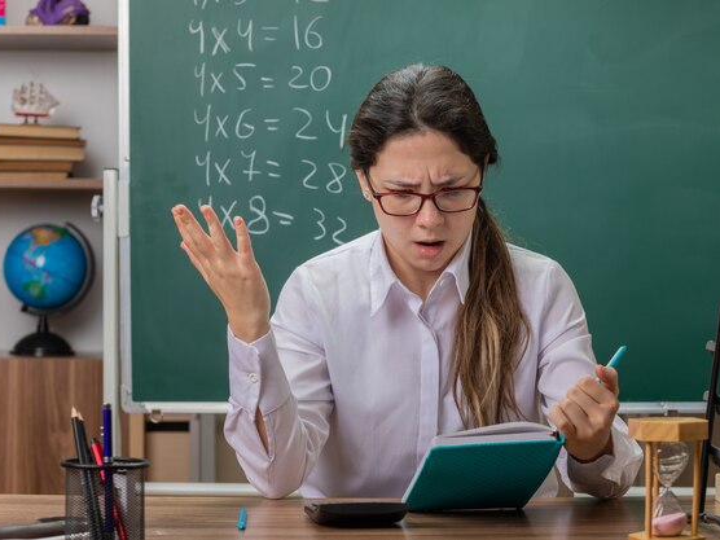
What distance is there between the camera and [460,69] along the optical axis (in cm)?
252

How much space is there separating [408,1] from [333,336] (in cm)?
96

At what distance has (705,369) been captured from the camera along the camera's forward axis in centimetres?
252

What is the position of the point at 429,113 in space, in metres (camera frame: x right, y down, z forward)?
(0.11, -0.24, 1.75)

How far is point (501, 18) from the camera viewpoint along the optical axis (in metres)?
2.53

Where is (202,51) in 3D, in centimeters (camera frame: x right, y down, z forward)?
(-36, -50, 256)

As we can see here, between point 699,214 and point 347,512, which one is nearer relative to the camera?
point 347,512

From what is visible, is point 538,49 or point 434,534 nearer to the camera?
point 434,534

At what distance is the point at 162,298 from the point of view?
8.44 feet

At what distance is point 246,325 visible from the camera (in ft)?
4.90

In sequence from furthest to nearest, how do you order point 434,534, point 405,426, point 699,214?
point 699,214
point 405,426
point 434,534

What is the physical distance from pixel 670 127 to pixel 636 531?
1.32 m

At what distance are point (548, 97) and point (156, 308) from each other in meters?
1.01

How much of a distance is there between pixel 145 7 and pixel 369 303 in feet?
3.41

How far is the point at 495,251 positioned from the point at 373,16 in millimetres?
843

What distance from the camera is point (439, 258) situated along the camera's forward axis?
5.85ft

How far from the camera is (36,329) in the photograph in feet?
11.7

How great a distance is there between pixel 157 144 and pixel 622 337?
1138 mm

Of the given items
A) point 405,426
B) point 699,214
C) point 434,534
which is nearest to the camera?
point 434,534

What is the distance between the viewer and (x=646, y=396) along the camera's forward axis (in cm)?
253

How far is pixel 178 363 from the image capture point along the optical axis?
8.45 ft

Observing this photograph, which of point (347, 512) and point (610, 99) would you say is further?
point (610, 99)

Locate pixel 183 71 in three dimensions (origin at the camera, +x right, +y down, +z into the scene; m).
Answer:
(-0.40, -0.45, 2.56)
